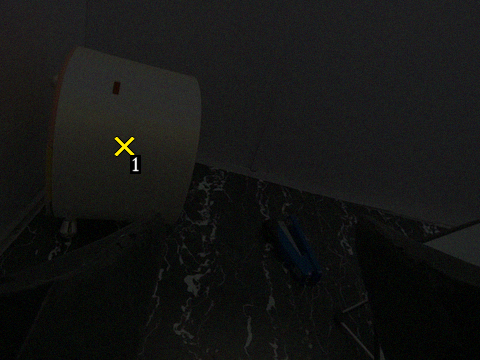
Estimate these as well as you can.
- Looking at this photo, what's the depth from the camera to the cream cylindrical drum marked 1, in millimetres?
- 394 mm.
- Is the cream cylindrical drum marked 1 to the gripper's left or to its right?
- Left.
